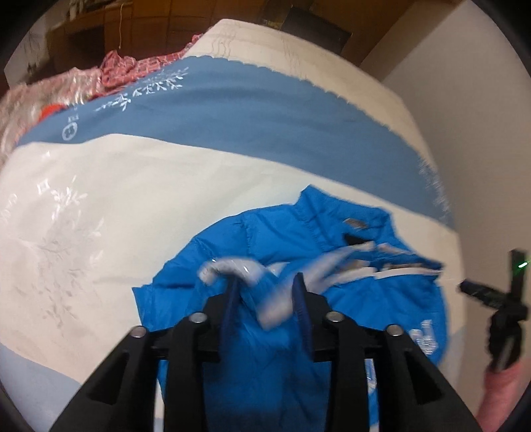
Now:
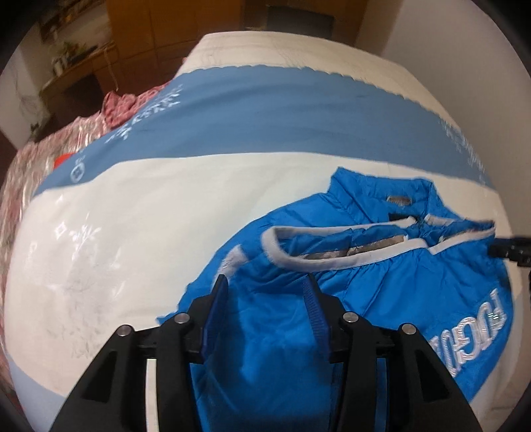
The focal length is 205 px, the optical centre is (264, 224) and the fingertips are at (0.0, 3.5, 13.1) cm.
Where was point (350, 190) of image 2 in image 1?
[315, 207]
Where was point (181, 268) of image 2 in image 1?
[158, 246]
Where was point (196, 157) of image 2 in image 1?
[187, 146]
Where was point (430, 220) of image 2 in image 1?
[384, 248]
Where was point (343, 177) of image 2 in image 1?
[312, 195]
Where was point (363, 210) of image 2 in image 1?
[322, 226]
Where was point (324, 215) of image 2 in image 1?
[287, 224]
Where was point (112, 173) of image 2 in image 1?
[104, 142]
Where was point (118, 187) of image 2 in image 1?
[109, 158]
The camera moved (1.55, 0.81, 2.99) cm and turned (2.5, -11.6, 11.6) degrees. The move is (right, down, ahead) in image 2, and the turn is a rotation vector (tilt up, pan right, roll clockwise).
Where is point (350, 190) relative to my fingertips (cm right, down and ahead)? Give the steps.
In image 1: (315, 207)
Lens distortion: too large to triangulate
Estimated depth ~ 19.6 cm
Right of the camera ~ 8.9 cm
Down from the camera ~ -3.5 cm
From the fingertips = (right, down, depth) - fingertips = (8.9, -3.5, 19.6) - (0.0, 3.5, 13.1) = (8.9, -7.0, 6.5) cm
Would closing now pinch that exact spot? no
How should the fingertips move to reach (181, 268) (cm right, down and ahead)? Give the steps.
In image 1: (158, 246)
Lens distortion: too large to triangulate
Estimated depth ~ 17.6 cm
Right of the camera ~ -7.7 cm
Down from the camera ~ 4.1 cm
From the fingertips = (right, down, depth) - fingertips = (-7.7, 4.1, 17.6) - (0.0, 3.5, 13.1) = (-7.7, 0.6, 4.5) cm
Would closing now pinch that exact spot? no
